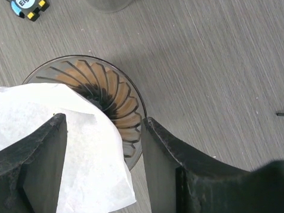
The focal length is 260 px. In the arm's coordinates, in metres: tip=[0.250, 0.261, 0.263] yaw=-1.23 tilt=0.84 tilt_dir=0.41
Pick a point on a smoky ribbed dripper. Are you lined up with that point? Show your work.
Smoky ribbed dripper: pixel (124, 101)
Going straight down, the gripper lands at: (104, 119)
Error right in the picture ≈ 0.012 m
Error up in the picture ≈ 0.006 m
Picture right, in the arm's axes = (cos(yaw), sin(yaw)) = (cos(-1.23), sin(-1.23)) = (0.334, -0.942)
Picture up, in the arm's axes = (-sin(yaw), cos(yaw)) = (0.942, 0.334)
Move = error right * picture right + error up * picture up = 0.012 * (0.334, -0.942) + 0.006 * (0.942, 0.334) = (0.010, -0.009) m
New position = tip + move = (0.250, 0.261) + (0.010, -0.009) = (0.260, 0.252) m
Distance to move = sqrt(0.010^2 + (-0.009)^2) = 0.013 m
Lined up (within 0.02 m)? 0.013 < 0.02, so yes
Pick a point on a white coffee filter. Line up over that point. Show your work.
White coffee filter: pixel (31, 113)
Going straight down, the gripper lands at: (104, 119)
Error right in the picture ≈ -0.046 m
Error up in the picture ≈ 0.002 m
Picture right, in the arm's axes = (cos(yaw), sin(yaw)) = (cos(-1.23), sin(-1.23)) = (0.334, -0.942)
Picture up, in the arm's axes = (-sin(yaw), cos(yaw)) = (0.942, 0.334)
Move = error right * picture right + error up * picture up = -0.046 * (0.334, -0.942) + 0.002 * (0.942, 0.334) = (-0.013, 0.044) m
New position = tip + move = (0.250, 0.261) + (-0.013, 0.044) = (0.237, 0.305) m
Distance to move = sqrt((-0.013)^2 + 0.044^2) = 0.046 m
Lined up before moving (within 0.02 m)? 0.046 >= 0.02, so no
